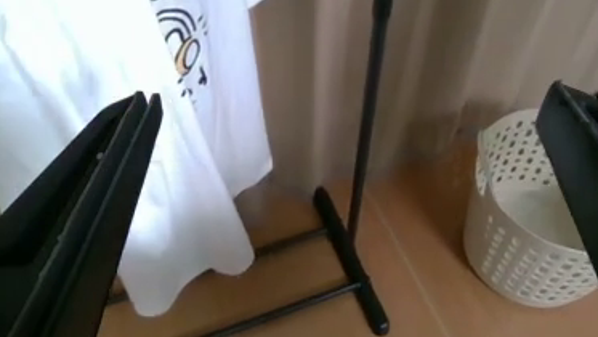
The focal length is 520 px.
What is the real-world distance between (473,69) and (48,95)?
1043 millimetres

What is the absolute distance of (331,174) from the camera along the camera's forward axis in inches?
56.50

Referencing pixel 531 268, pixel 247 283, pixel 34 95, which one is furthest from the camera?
pixel 247 283

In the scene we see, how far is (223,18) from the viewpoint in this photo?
0.751m

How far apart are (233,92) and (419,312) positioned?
0.710 m

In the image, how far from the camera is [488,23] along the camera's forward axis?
1.124 m

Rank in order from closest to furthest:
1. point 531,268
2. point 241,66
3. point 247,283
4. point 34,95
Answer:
1. point 34,95
2. point 241,66
3. point 531,268
4. point 247,283

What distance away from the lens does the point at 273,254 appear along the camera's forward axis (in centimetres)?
133.1

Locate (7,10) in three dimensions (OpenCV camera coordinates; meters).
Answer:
(-0.209, -0.113, 0.369)

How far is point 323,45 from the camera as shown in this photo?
1001mm

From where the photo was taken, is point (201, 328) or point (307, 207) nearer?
point (201, 328)

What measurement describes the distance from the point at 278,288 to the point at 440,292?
0.388 metres

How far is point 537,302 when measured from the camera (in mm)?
1197

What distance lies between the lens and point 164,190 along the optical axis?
2.185ft

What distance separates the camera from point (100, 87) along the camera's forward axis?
49.0cm

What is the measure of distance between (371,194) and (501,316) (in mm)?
440

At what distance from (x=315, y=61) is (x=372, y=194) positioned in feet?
1.755

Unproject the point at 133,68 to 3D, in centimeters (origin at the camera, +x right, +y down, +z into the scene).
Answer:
(-17.1, -10.5, 54.3)

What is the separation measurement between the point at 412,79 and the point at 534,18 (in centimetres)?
32.6

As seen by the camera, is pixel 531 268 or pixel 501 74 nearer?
pixel 531 268

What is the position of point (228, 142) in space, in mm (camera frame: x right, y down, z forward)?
(-124, -48, 938)

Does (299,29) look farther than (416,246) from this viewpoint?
No

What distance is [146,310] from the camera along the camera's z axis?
2.959ft
